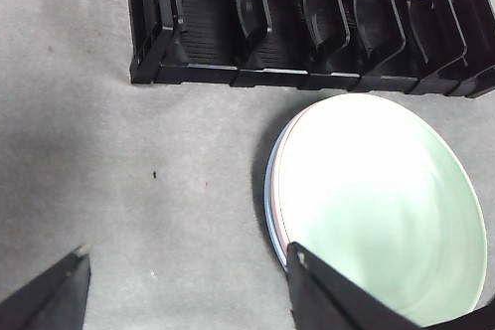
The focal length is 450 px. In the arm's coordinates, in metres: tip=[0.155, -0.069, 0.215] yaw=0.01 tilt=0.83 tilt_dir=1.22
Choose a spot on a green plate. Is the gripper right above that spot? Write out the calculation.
Green plate: at (380, 198)
Going straight down, the gripper lands at: (83, 309)
Offset right in the image ~ 0.256 m
Offset up in the image ~ 0.098 m
Image right, in the arm's axes = (cos(yaw), sin(yaw)) = (cos(0.01), sin(0.01)) = (1.000, 0.010)
Image up, in the arm's axes = (-sin(yaw), cos(yaw)) = (-0.010, 1.000)
Move = offset right * image right + offset up * image up = 0.256 * (1.000, 0.010) + 0.098 * (-0.010, 1.000) = (0.255, 0.101) m
Target = tip + move = (0.155, -0.069) + (0.255, 0.101) = (0.410, 0.032) m
Distance to move = sqrt(0.255**2 + 0.101**2) = 0.274 m
Lined up (within 0.02 m)? 0.274 >= 0.02, so no
